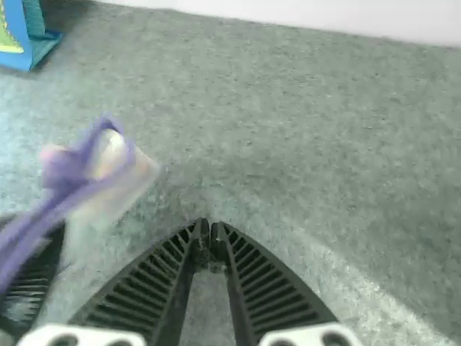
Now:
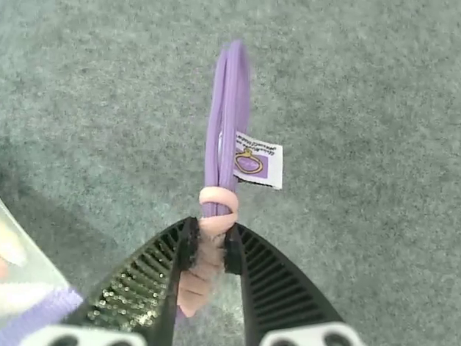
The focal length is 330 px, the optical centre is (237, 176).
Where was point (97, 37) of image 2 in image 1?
[259, 124]
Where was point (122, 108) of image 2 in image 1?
[273, 165]
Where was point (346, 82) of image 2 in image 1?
[434, 148]
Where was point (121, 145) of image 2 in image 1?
[271, 188]
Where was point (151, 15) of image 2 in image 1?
[292, 111]
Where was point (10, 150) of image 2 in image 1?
[202, 189]
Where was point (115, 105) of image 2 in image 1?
[268, 163]
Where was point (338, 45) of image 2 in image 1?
[425, 124]
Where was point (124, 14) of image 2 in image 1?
[275, 111]
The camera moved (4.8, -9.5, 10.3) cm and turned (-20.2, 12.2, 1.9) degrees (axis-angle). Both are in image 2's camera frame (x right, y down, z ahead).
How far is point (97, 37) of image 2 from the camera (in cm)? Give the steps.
In image 1: (259, 124)
Lens distortion: small
With the camera's turn undone = (259, 124) rotated by (20.2, -12.2, -1.9) degrees = (182, -9)
Parallax in x = 182 - 97 = 85 px
Pixels from centre = 182 - 237 = -55 px
Depth = (focal length · move right - pixels from centre · move ahead) / parallax = (330 · 4.8 - (-55) · 10.3) / 85 = (1584 - (-566.5)) / 85 = 2150.5 / 85 = 25.3 cm
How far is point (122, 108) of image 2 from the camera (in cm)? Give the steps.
In image 1: (273, 165)
Lens distortion: small
With the camera's turn undone = (273, 165) rotated by (20.2, -12.2, -1.9) degrees = (199, 41)
Parallax in x = 199 - 122 = 77 px
Pixels from centre = 199 - 237 = -38 px
Depth = (focal length · move right - pixels from centre · move ahead) / parallax = (330 · 4.8 - (-38) · 10.3) / 77 = (1584 - (-391.4)) / 77 = 1975.4 / 77 = 25.7 cm
